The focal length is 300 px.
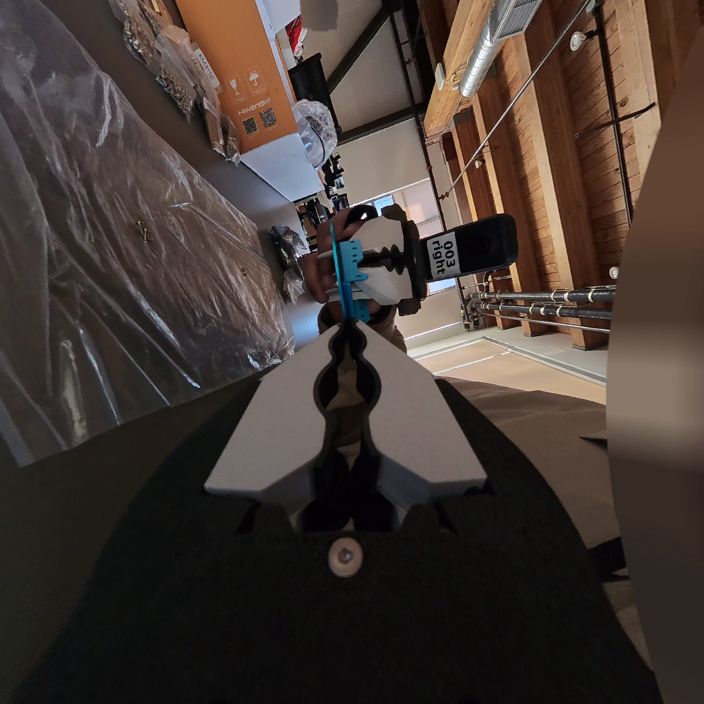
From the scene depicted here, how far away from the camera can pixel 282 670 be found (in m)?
0.039

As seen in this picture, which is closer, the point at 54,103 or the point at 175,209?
the point at 54,103

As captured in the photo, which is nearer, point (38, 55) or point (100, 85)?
point (38, 55)

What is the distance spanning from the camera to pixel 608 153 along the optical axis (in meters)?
2.845

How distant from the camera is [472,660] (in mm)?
40

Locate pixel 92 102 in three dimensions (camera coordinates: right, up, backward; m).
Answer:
(-0.127, 0.122, -0.144)

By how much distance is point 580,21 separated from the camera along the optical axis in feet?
8.823

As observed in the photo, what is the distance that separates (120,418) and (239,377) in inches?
4.10

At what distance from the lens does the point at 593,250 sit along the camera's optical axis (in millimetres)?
3331

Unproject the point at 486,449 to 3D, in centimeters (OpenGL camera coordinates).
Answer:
(3.3, -2.4, -7.3)

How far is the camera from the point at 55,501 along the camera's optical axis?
9.3 cm

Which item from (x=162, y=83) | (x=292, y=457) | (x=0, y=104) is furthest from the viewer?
(x=162, y=83)

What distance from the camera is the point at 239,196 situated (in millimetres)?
349

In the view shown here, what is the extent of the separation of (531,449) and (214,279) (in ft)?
0.999

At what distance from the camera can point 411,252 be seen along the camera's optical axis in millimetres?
254

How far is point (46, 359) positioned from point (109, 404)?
0.026 meters

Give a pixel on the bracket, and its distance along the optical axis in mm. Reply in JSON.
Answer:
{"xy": [352, 259], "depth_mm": 166}

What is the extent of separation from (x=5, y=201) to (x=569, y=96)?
15.094ft
